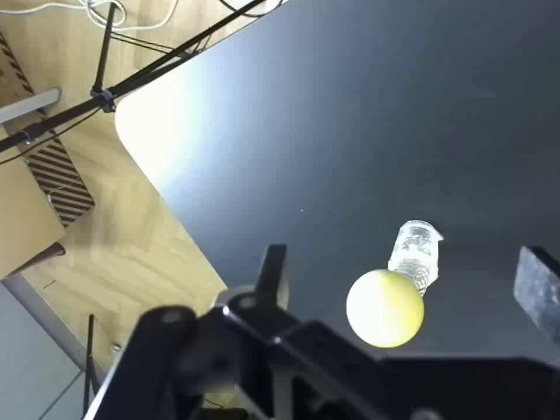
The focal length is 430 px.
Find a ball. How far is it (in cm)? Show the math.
Position in the image: (383, 301)
Opposite edges: (385, 269), (385, 347)
Size in the image = 347 - 269 = 78 px
Actual size ≈ 7.0 cm
Distance = focal length × actual size / size in the image = 430 × 7.0 / 78 = 38.6 cm
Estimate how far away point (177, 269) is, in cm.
208.3
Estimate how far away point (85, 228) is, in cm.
210.2
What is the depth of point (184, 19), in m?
1.35
